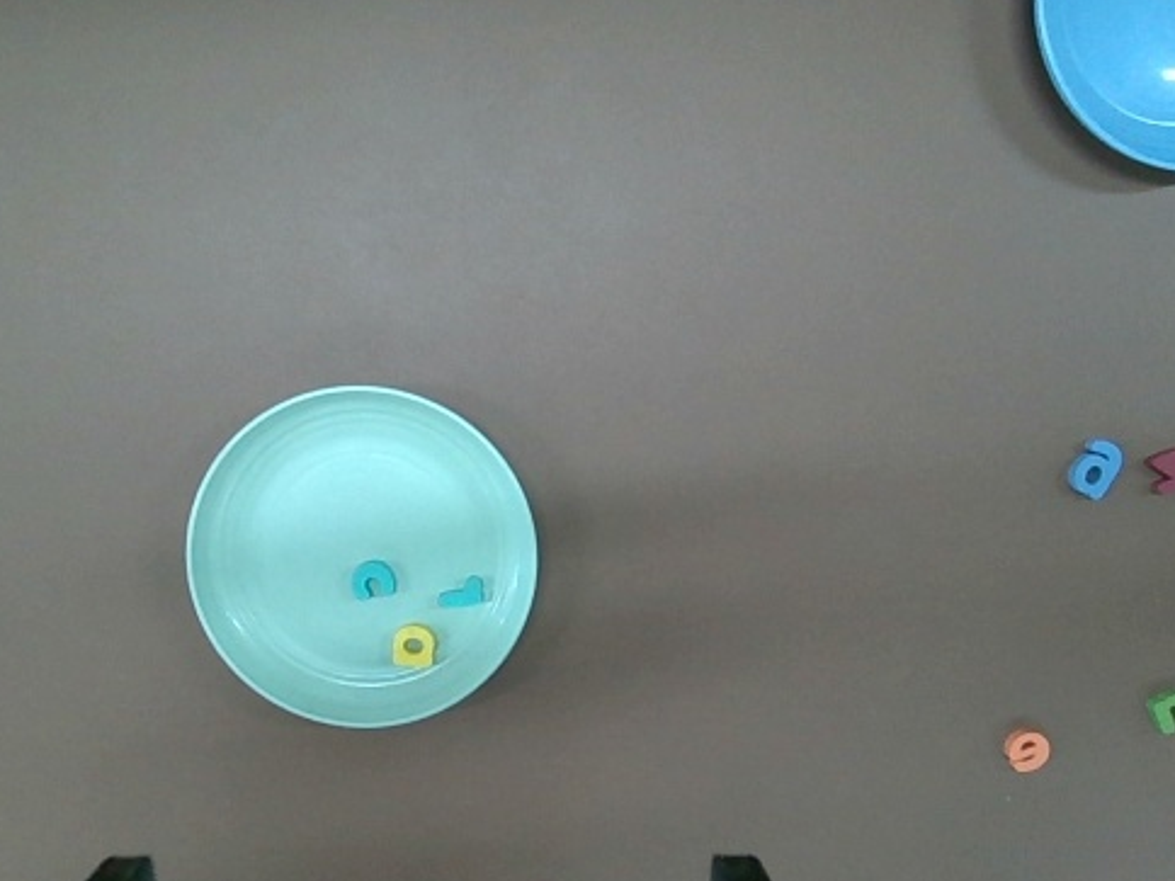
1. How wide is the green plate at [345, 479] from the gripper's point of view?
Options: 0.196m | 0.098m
0.196m
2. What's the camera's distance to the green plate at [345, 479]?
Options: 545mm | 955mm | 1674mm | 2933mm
545mm
